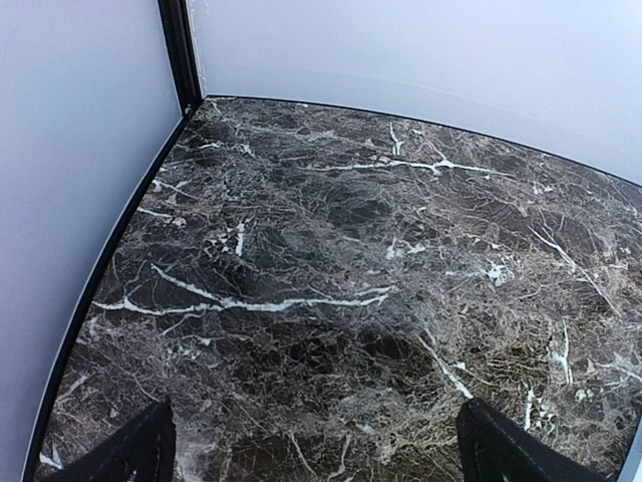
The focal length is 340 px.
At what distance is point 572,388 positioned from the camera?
9.86 inches

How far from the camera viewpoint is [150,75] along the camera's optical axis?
406mm

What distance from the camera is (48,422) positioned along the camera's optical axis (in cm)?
21.6

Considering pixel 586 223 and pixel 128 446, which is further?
pixel 586 223

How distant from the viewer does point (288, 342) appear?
27.9 cm

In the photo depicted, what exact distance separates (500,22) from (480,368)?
417 millimetres

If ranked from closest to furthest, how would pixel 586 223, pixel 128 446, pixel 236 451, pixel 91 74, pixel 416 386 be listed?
1. pixel 128 446
2. pixel 236 451
3. pixel 416 386
4. pixel 91 74
5. pixel 586 223

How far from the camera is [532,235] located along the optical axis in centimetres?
35.5

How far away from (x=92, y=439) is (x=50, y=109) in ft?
0.981

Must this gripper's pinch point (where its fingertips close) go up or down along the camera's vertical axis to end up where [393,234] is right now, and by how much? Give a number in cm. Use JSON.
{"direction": "up", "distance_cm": 6.2}

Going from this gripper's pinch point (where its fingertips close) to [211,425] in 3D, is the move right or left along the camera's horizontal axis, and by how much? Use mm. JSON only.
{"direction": "left", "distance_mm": 82}

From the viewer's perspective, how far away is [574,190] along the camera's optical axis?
16.11 inches

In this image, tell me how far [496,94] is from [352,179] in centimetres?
27.0

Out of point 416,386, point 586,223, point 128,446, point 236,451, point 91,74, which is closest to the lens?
point 128,446

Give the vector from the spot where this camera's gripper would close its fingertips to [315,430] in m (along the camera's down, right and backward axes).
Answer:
(0.090, 0.000, -0.145)

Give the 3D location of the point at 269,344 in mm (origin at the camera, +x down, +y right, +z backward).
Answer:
(85, -36, -277)

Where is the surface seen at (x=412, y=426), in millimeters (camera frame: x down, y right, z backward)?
(146, 80, -240)

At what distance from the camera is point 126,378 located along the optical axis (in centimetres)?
25.0

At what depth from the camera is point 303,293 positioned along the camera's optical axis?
0.305 m

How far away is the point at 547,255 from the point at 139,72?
1.835 ft

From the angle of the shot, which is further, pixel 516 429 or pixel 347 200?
pixel 347 200

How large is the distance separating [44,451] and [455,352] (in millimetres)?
381

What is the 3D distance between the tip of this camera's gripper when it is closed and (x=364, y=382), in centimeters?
18.3

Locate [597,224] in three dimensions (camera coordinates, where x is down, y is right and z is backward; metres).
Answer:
(-0.025, 0.405, -0.373)

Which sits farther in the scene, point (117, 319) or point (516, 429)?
point (117, 319)

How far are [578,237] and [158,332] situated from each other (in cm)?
49.7

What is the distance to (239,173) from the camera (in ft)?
1.276
